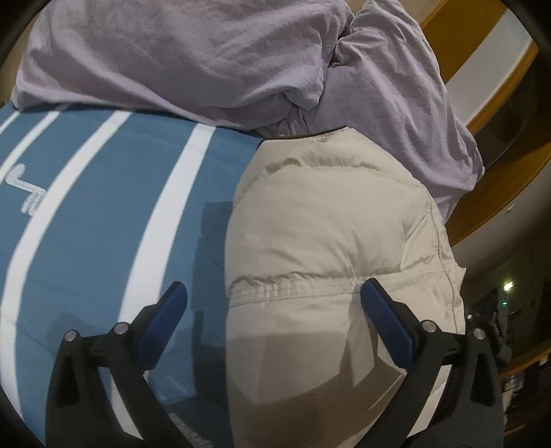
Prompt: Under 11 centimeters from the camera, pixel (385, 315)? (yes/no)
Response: yes

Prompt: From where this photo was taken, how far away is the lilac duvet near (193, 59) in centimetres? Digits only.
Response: 19.4

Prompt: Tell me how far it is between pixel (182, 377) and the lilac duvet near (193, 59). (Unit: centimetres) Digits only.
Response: 33.6

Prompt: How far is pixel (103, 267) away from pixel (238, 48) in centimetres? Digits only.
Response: 28.8

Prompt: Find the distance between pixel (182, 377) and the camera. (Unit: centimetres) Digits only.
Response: 11.5

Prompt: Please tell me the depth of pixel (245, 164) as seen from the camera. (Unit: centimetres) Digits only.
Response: 27.1

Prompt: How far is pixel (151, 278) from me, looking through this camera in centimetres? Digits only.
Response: 14.5

